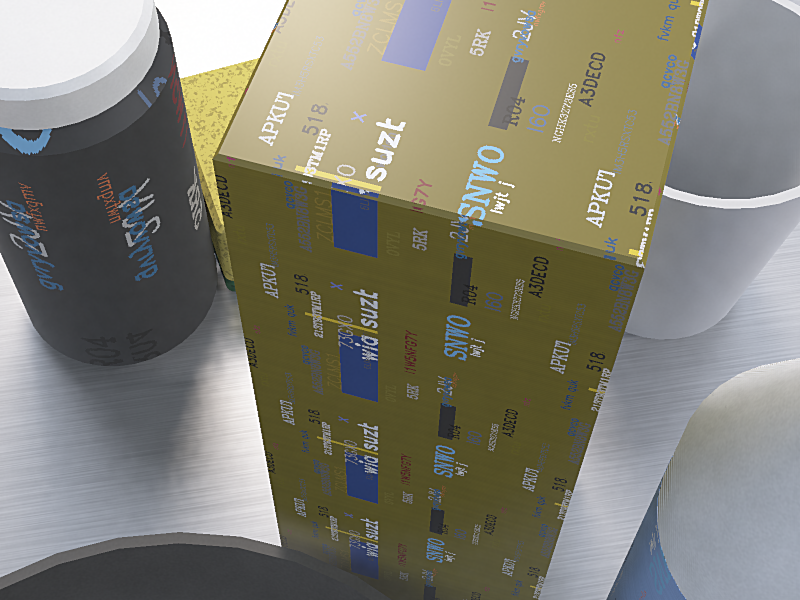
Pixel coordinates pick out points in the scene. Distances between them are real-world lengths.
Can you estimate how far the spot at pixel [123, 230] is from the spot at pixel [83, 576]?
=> 93 mm
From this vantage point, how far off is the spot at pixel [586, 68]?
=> 211 mm
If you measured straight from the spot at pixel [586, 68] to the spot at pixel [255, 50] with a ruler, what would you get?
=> 301 mm
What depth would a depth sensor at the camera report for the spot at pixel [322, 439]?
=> 279 mm
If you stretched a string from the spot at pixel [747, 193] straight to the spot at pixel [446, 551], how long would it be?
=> 183 mm
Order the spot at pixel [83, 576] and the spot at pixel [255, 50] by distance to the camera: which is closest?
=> The spot at pixel [83, 576]
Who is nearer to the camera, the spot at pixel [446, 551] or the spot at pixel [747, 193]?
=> The spot at pixel [446, 551]
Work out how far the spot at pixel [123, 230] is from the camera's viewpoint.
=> 360 mm
